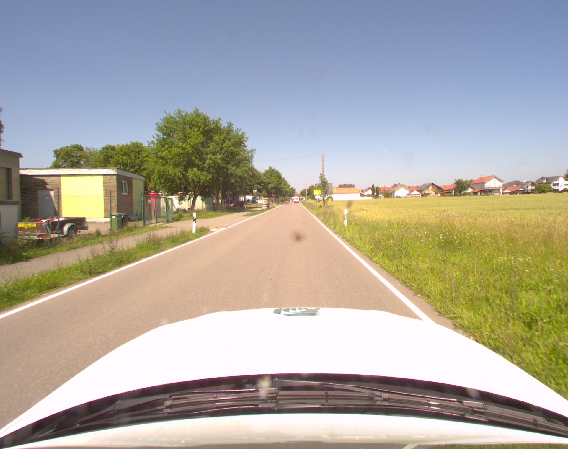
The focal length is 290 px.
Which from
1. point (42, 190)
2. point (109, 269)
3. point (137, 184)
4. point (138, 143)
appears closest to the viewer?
point (109, 269)

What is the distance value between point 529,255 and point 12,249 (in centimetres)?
1263

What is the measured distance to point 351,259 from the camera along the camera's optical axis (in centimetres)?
737

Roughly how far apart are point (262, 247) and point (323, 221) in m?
10.3

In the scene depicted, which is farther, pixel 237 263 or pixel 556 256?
pixel 237 263

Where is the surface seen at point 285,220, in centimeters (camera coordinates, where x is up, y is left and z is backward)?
(34, -16, -2170)

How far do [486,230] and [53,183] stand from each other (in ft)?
81.7

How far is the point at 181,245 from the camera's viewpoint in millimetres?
10302

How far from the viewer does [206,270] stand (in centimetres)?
650

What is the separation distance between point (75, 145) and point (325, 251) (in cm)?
7268

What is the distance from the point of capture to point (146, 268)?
22.5ft

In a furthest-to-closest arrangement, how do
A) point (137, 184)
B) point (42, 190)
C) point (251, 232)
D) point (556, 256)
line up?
1. point (137, 184)
2. point (42, 190)
3. point (251, 232)
4. point (556, 256)

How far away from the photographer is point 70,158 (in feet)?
209

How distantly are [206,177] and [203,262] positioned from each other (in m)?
30.4

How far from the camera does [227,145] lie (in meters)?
34.2

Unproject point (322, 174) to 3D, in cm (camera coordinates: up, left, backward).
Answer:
(653, -511, -3717)

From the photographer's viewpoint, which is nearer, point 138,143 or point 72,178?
point 72,178

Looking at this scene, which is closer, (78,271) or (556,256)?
(556,256)

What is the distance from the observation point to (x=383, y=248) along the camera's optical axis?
23.8 feet

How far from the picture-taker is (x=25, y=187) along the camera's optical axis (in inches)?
784

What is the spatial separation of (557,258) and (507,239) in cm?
146

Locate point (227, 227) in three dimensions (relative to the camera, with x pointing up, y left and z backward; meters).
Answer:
(-0.15, 3.28, -16.89)

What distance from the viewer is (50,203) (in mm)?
20320
